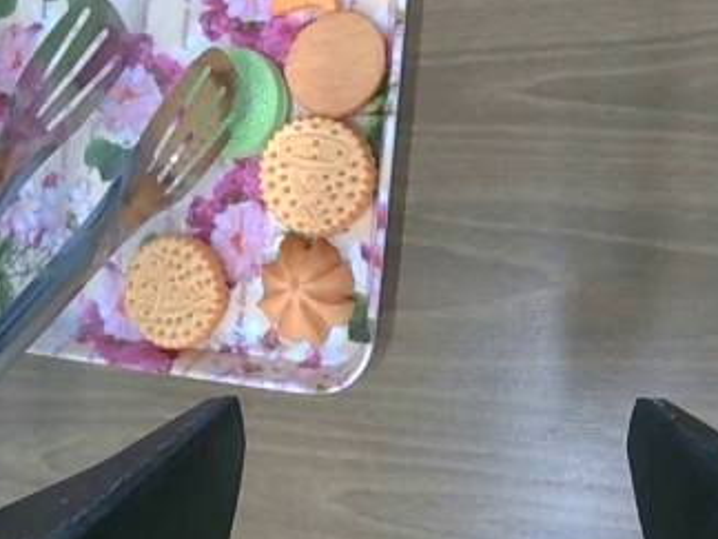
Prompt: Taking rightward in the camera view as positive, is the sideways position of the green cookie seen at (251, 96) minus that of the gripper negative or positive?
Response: negative

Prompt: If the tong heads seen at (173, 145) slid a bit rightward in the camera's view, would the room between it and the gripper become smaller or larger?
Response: smaller

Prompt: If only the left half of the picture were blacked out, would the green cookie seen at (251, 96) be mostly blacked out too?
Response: yes

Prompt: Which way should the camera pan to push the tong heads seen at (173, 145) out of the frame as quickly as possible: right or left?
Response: right

